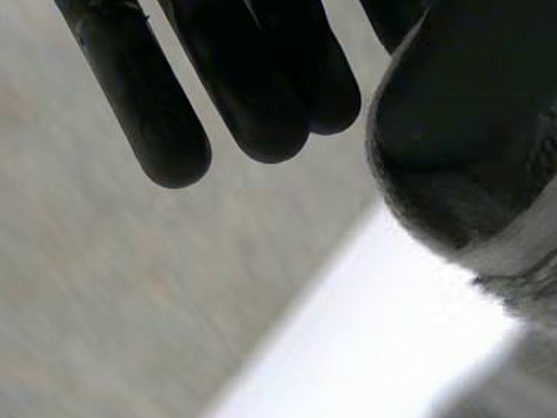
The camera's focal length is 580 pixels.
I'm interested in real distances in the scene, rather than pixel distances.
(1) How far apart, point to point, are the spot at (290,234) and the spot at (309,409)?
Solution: 22.7 cm
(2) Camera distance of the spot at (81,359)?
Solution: 69.7 cm
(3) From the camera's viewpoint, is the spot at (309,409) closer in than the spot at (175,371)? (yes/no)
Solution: yes
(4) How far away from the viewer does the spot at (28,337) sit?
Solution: 68.2 cm
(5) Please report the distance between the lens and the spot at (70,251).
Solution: 68.3 cm
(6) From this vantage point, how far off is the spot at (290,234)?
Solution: 74.4 cm
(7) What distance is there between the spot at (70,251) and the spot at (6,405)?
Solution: 17.9 cm
